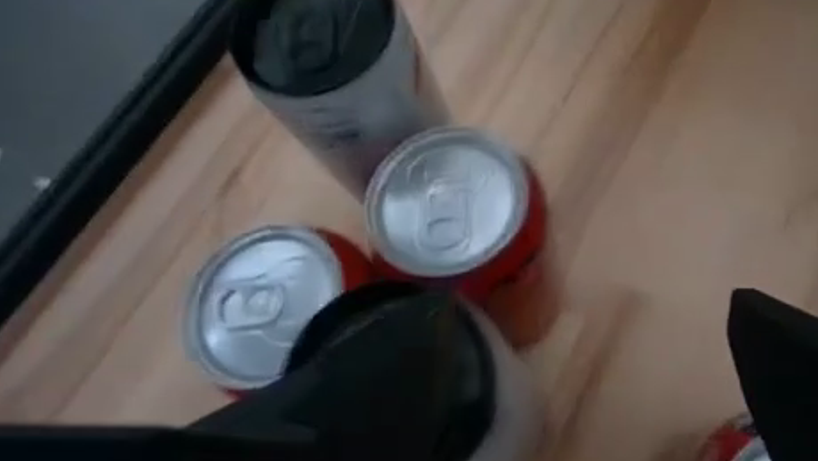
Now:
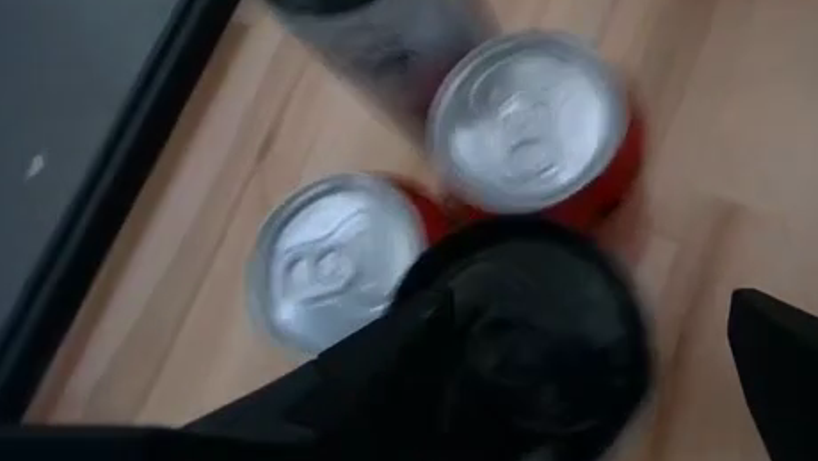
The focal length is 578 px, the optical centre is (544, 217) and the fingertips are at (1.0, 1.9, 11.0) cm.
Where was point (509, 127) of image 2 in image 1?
[432, 205]
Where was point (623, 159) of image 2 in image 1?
[520, 244]
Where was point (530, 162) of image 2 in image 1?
[445, 236]
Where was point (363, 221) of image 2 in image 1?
[297, 267]
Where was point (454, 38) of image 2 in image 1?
[403, 122]
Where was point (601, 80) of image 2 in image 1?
[514, 178]
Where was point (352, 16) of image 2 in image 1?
[313, 99]
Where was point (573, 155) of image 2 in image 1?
[481, 235]
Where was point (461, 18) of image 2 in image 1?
[412, 107]
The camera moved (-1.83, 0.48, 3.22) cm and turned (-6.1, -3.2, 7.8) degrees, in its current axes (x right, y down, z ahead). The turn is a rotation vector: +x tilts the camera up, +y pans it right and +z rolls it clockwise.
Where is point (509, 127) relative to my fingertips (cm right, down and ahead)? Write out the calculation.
In image 1: (432, 205)
Lens distortion: small
With the camera's turn undone = (432, 205) rotated by (6.1, 3.2, -7.8) degrees = (460, 157)
Parallax in x = 460 - 509 = -49 px
Pixels from centre = 460 - 544 = -84 px
Depth = (focal length · move right - pixels from centre · move ahead) / parallax = (578 · (-1.83) - (-84) · 3.22) / (-49) = (-1057.74 - (-270.48)) / (-49) = -787.26 / (-49) = 16.1 cm
Right of the camera = (x - centre x) · depth / focal length = (509 - 544) · 16.1 / 578 = -1.0 cm
Down from the camera = (y - centre y) · depth / focal length = (127 - 217) · 16.1 / 578 = -2.5 cm
From the fingertips = (right, down, depth) - fingertips = (-1.0, -2.5, 16.1) - (1.0, 1.9, 11.0) = (-2.0, -4.4, 5.1) cm
Would closing now pinch that exact spot? no
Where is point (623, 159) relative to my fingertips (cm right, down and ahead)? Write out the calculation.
In image 1: (520, 244)
Lens distortion: small
With the camera's turn undone = (520, 244) rotated by (6.1, 3.2, -7.8) degrees = (552, 183)
Parallax in x = 552 - 623 = -71 px
Pixels from centre = 552 - 544 = 8 px
Depth = (focal length · move right - pixels from centre · move ahead) / parallax = (578 · (-1.83) - 8 · 3.22) / (-71) = (-1057.74 - 25.76) / (-71) = -1083.5 / (-71) = 15.3 cm
Right of the camera = (x - centre x) · depth / focal length = (623 - 544) · 15.3 / 578 = 2.1 cm
Down from the camera = (y - centre y) · depth / focal length = (159 - 217) · 15.3 / 578 = -1.5 cm
From the fingertips = (right, down, depth) - fingertips = (2.1, -1.5, 15.3) - (1.0, 1.9, 11.0) = (1.1, -3.4, 4.3) cm
Would closing now pinch that exact spot? no
